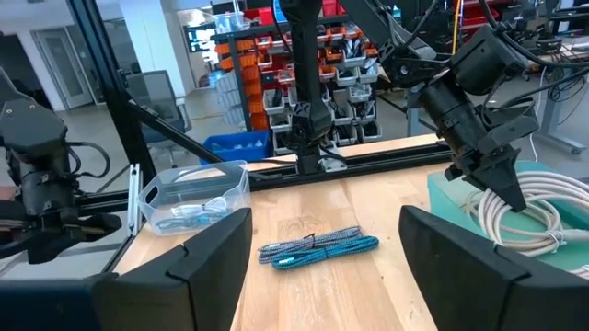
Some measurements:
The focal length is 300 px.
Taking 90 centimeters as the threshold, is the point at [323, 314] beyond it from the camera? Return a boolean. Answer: false
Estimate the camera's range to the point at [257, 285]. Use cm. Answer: 41.7 centimeters
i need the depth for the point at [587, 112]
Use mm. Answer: 2970 millimeters
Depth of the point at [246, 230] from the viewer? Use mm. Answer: 96 millimeters
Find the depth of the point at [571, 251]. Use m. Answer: 0.391 meters
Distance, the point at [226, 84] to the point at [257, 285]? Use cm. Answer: 241.9 centimeters
